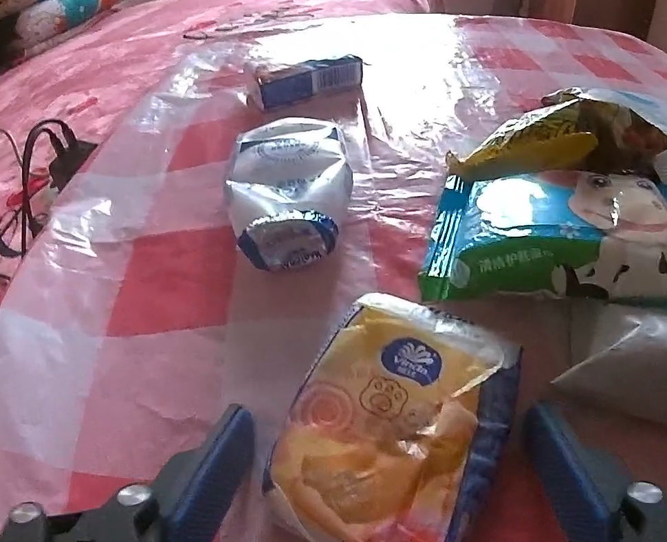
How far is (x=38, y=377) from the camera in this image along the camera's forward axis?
12.8 cm

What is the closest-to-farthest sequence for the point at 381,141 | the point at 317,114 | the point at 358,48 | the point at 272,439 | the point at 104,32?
1. the point at 272,439
2. the point at 381,141
3. the point at 317,114
4. the point at 358,48
5. the point at 104,32

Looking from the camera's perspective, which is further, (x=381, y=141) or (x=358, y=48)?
(x=358, y=48)

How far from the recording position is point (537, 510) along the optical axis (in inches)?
3.66

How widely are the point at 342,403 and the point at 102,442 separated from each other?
86mm

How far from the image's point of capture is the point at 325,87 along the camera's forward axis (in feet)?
0.866

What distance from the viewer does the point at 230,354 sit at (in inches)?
5.56

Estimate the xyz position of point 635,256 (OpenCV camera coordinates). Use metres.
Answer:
(0.090, -0.006, 0.104)

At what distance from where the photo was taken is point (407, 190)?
0.191 m

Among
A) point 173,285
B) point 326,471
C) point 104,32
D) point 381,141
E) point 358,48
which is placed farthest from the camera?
point 104,32

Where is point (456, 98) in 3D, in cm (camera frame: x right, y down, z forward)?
(7.8, -11.6, 25.6)

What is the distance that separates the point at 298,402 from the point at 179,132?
0.706 ft

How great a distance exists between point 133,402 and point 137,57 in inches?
35.30

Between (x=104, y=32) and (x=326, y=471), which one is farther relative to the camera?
(x=104, y=32)

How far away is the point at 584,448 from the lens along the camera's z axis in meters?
0.078

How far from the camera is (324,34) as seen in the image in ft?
1.243

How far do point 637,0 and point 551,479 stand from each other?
5.534 ft

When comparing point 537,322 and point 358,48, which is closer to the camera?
point 537,322

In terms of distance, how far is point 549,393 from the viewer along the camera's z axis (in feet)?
0.382

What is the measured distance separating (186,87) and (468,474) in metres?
0.340

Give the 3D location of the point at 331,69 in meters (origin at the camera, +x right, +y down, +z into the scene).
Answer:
(-0.004, -0.133, 0.257)

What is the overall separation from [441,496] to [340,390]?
0.131 feet

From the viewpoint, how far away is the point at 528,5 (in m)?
1.825
